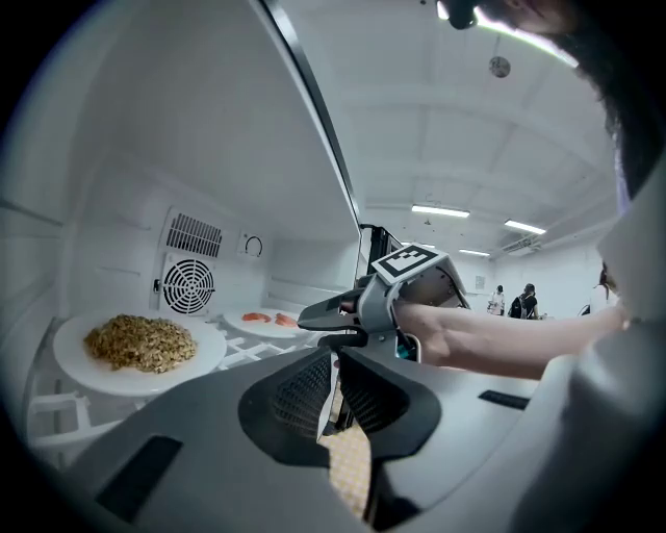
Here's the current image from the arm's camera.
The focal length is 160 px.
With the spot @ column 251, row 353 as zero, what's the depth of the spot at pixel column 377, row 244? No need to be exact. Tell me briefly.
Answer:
17 cm more distance.
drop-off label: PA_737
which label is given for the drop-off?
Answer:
the drop-off label is PA_737.
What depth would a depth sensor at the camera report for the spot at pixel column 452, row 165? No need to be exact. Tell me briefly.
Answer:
The depth is 237 cm.
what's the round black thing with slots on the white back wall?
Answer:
a vent cover
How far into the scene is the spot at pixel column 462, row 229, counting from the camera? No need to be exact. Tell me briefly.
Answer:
That's 421 cm.
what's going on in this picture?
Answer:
a gripper is reaching by an open fridge with plates of food inside, while a person's arm and a bright white room show on the right.
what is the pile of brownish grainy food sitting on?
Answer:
it's on a white plate.
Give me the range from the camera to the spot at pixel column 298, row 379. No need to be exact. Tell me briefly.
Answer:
It's roughly 7 cm from the lens.
